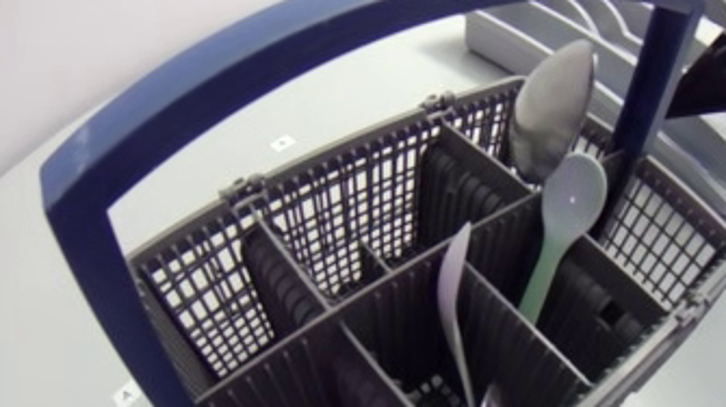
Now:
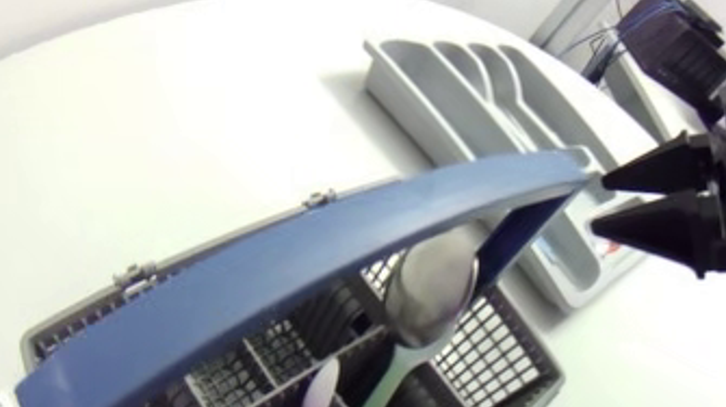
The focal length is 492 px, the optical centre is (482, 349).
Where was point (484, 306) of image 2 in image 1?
[640, 188]
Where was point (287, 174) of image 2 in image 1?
hidden
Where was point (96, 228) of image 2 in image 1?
hidden
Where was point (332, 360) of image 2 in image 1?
[464, 231]
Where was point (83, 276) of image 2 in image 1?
hidden
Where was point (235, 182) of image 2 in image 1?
hidden
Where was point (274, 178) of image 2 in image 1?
hidden
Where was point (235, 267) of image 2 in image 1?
[288, 15]
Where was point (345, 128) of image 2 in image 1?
[457, 85]
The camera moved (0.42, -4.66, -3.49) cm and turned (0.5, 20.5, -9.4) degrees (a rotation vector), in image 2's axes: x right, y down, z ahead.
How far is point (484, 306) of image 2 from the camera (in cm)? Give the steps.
In image 1: (640, 188)
Lens distortion: too large to triangulate
Depth by eye ≈ 27.7 cm
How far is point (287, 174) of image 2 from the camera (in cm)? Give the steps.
In image 1: hidden, so can't triangulate
Depth by eye ≈ 37.4 cm
